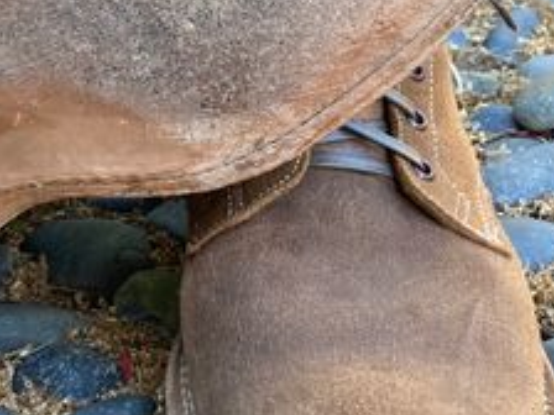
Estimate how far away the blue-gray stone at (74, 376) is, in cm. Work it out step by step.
Edges: (19, 363), (119, 381)
Physical size ≈ 3.3 cm
Size in pixels = √((119 - 19)² + (381 - 363)²) = 102 px
Focal length ≈ 1310 px
Distance from the camera = focal length · physical size / size in pixels = 1310 · 3.3 / 102 = 42.4 cm
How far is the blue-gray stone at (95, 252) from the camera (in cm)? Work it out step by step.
Edges: (26, 246), (150, 246)
Physical size ≈ 4.4 cm
Size in pixels = 150 - 26 = 124 px
Distance from the camera = focal length · physical size / size in pixels = 1310 · 4.4 / 124 = 46.5 cm
